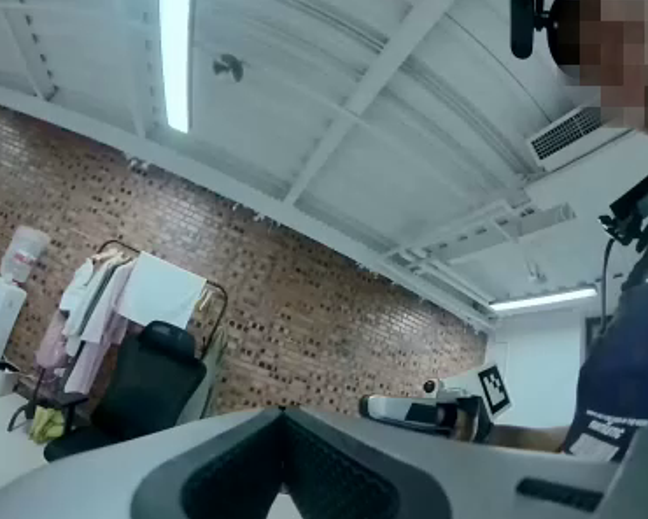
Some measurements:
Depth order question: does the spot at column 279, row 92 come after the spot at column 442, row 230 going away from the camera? No.
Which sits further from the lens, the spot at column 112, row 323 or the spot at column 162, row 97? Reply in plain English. The spot at column 162, row 97 is the more distant one.
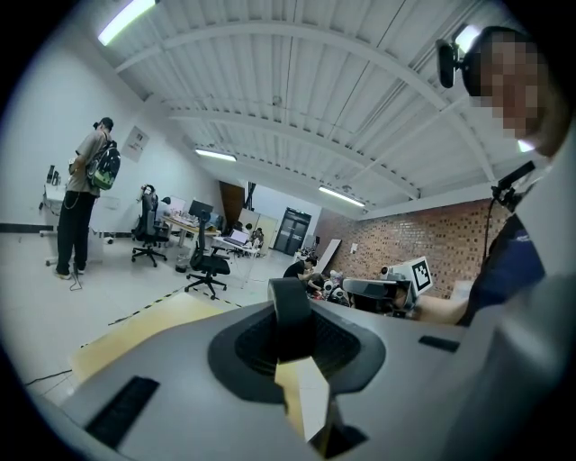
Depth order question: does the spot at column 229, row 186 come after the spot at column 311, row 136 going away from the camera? Yes.
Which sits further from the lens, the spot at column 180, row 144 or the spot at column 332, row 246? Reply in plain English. The spot at column 332, row 246 is the more distant one.
